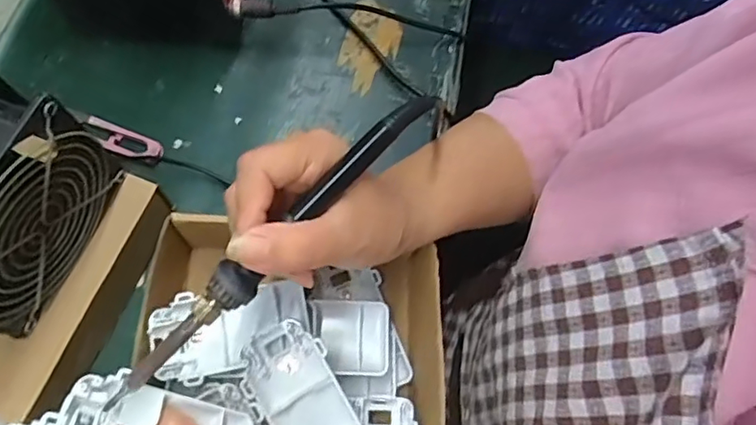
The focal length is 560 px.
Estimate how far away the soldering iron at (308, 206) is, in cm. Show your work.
Edge pixels: (105, 411), (421, 95)
Physical span across the line of sight: about 21.4 cm
Span in the image = sqrt((421 - 105)^2 + (411 - 95)^2) = 447 px
Depth = focal length * physical span / span in the image = 560 * 21.4 / 447 = 26.8 cm
